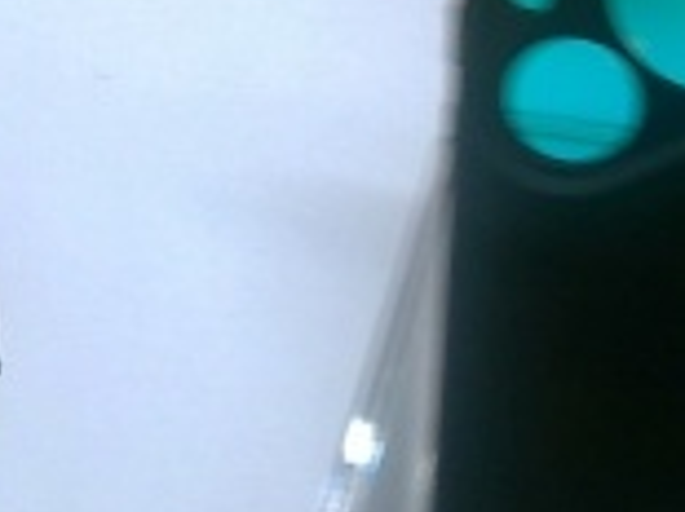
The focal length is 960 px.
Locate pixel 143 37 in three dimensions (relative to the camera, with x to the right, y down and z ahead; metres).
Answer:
(-0.058, -0.064, 0.281)

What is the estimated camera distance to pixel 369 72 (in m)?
0.26

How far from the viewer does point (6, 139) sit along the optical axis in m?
0.28

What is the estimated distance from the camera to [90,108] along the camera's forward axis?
0.27 metres

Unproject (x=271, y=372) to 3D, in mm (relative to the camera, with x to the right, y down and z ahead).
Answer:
(-16, 27, 227)

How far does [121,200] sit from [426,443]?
105 millimetres

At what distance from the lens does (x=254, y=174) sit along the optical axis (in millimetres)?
251

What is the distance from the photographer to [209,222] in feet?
0.81

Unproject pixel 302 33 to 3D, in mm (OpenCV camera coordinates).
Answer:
(-11, -63, 268)

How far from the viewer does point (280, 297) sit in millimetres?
234

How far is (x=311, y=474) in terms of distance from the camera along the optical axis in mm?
214

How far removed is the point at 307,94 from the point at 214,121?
1.04 inches

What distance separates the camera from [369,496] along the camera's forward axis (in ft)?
0.69

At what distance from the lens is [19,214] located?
0.26 metres
